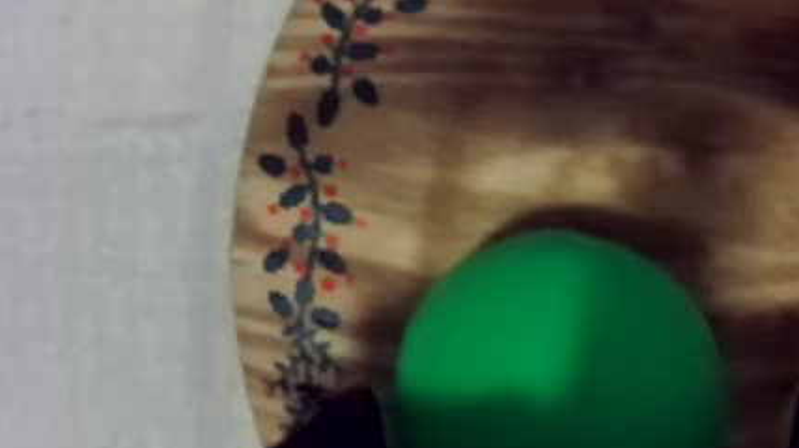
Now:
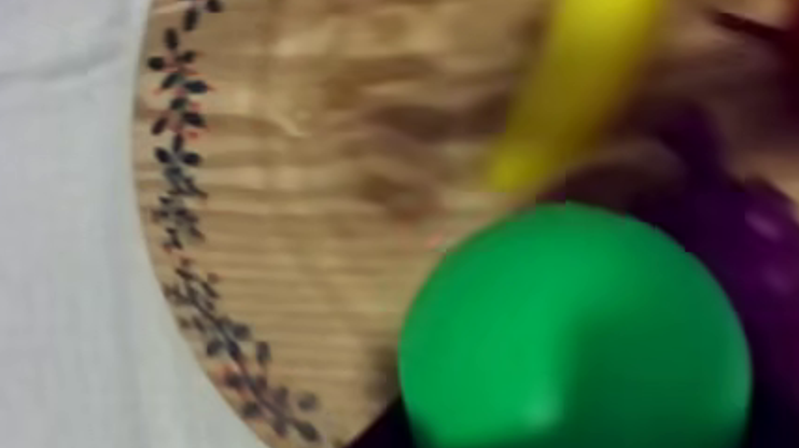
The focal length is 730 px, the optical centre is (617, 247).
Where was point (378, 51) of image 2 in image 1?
[618, 209]
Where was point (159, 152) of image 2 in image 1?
[276, 297]
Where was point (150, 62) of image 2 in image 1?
[262, 160]
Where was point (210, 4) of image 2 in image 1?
[359, 88]
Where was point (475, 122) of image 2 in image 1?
[745, 331]
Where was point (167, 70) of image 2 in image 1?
[289, 178]
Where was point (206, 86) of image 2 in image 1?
[349, 215]
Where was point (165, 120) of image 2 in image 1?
[285, 253]
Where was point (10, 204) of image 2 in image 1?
[47, 294]
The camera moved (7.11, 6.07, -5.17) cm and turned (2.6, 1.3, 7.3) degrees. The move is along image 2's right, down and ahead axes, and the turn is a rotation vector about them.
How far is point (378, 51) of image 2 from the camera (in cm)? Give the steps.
Same point in image 1: (618, 209)
Lens distortion: too large to triangulate
Estimated depth ~ 21.3 cm
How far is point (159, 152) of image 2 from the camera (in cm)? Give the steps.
Same point in image 1: (276, 297)
Lens distortion: too large to triangulate
Estimated depth ~ 20.6 cm
